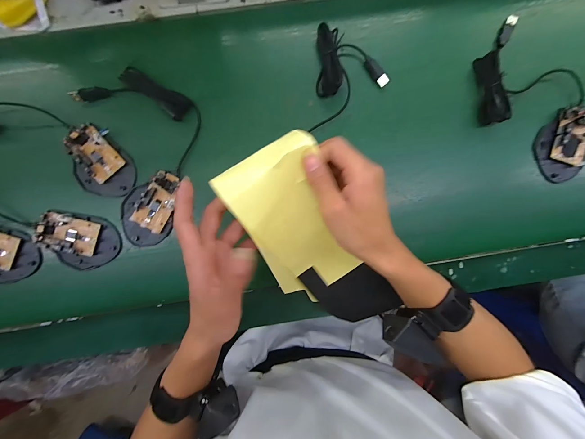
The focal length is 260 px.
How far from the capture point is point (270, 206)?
260mm

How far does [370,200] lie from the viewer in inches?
9.28

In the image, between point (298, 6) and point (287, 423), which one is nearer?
point (287, 423)

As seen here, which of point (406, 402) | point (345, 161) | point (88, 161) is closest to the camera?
point (345, 161)

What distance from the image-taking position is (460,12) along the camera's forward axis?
387 millimetres

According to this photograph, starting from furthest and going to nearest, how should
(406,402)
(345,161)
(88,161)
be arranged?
(88,161) → (406,402) → (345,161)

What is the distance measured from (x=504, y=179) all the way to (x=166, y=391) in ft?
1.69

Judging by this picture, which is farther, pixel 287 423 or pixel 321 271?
pixel 321 271

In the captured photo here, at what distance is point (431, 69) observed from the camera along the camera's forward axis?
0.39 m

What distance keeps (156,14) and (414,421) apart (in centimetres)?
57.7

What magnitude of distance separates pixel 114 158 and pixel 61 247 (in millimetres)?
137

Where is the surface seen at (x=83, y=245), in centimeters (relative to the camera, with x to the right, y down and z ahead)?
(-28.0, 3.5, 35.6)

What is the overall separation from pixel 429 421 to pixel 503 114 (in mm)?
382

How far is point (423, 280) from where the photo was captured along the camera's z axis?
0.27 m

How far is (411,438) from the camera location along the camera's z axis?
23.2 cm

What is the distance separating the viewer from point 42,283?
0.38m

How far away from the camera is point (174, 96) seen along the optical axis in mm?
363

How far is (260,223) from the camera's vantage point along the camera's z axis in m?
0.26

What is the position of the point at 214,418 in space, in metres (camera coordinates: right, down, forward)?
(-0.081, 0.206, 0.275)

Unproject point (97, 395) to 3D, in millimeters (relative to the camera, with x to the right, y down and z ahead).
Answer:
(-927, 835, 1258)

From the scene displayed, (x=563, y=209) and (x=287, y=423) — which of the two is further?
(x=563, y=209)

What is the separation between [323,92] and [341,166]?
18.1cm

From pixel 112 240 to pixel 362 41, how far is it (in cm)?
44.6
